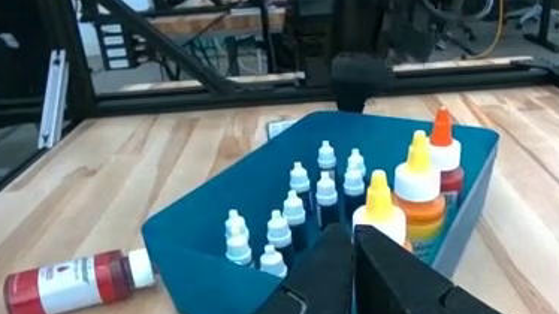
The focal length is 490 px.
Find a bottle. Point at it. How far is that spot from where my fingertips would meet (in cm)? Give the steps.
Where the fingertips would meet: pixel (360, 253), depth ~ 10.9 cm
Bottle: pixel (48, 290), depth ~ 32.1 cm
Ahead = object depth - fingertip depth = 32.1 - 10.9 = 21.2 cm
Right of the fingertips ~ -18.6 cm
Down from the fingertips ~ 6.2 cm
Straight-line distance = sqrt(ahead**2 + right**2 + down**2) = sqrt(21.2**2 + (-18.6)**2 + 6.2**2) = 28.9 cm
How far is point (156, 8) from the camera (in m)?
1.685
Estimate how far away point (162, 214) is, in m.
0.329
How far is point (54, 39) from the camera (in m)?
0.667
